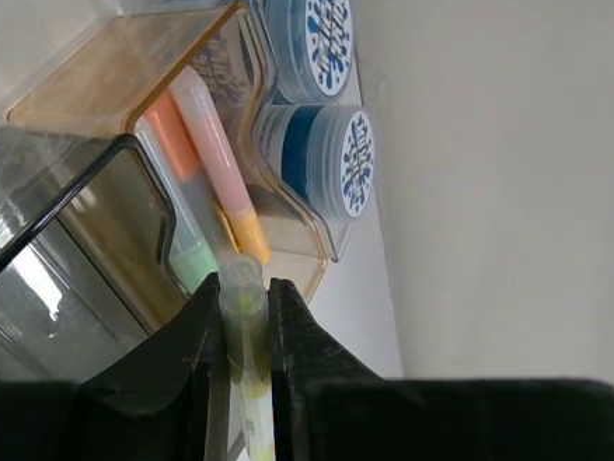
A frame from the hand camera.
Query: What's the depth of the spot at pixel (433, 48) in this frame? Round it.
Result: 0.46 metres.
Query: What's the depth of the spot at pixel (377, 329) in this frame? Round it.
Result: 0.65 metres.
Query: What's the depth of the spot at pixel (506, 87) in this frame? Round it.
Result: 0.46 metres.
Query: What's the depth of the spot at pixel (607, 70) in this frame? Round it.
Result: 0.42 metres.
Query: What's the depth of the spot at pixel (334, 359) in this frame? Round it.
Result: 0.09 metres.
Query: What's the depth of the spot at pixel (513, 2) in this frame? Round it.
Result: 0.41 metres.
